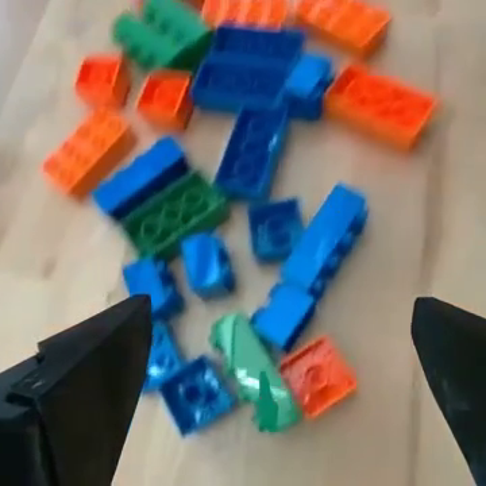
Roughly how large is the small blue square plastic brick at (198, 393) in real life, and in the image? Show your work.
Actual span: about 3.3 cm
Opposite edges: (170, 411), (222, 379)
Span in pixels = sqrt((222 - 170)^2 + (411 - 379)^2) = 61 px
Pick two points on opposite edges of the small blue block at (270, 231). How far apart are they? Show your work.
Actual span: about 3.2 cm
Opposite edges: (251, 235), (303, 226)
Span in pixels = sqrt((303 - 251)^2 + (235 - 226)^2) = 53 px
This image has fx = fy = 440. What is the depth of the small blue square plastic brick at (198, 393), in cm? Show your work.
Depth = focal length * actual span / span in pixels = 440 * 3.3 / 61 = 23.8 cm
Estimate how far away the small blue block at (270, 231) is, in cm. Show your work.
Depth = focal length * actual span / span in pixels = 440 * 3.2 / 53 = 26.6 cm
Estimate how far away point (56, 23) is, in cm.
37.9
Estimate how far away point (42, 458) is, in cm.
6.2
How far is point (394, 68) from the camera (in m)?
0.313
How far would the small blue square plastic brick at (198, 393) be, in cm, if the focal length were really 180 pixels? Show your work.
Depth = focal length * actual span / span in pixels = 180 * 3.3 / 61 = 9.7 cm
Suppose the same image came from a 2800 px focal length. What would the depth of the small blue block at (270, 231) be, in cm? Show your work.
Depth = focal length * actual span / span in pixels = 2800 * 3.2 / 53 = 169.1 cm
